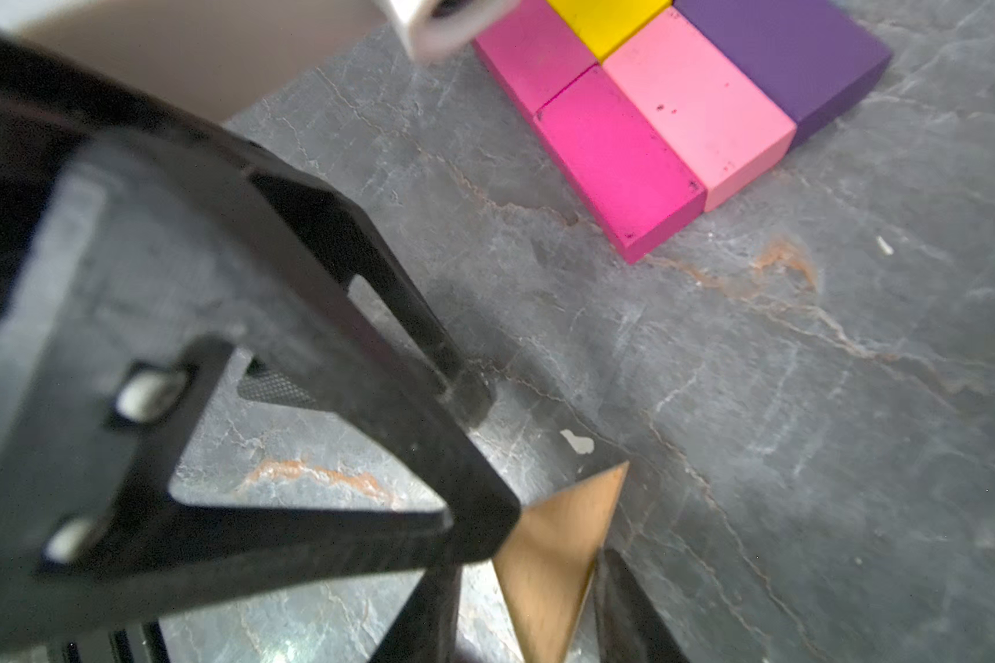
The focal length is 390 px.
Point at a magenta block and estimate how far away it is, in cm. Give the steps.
Position in the image: (640, 192)
Endpoints: (562, 92), (673, 234)
Size in the image = sqrt((673 - 562)^2 + (234 - 92)^2) = 180 px
True size: about 6.2 cm
Depth = focal length * true size / size in the image = 390 * 6.2 / 180 = 13.4 cm
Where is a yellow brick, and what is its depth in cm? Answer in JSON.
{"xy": [605, 22], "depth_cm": 13.9}
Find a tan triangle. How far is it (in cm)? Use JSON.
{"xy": [544, 561], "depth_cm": 9.6}
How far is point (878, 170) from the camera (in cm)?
11.7
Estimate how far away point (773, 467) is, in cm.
11.1
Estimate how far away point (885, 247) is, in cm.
11.3
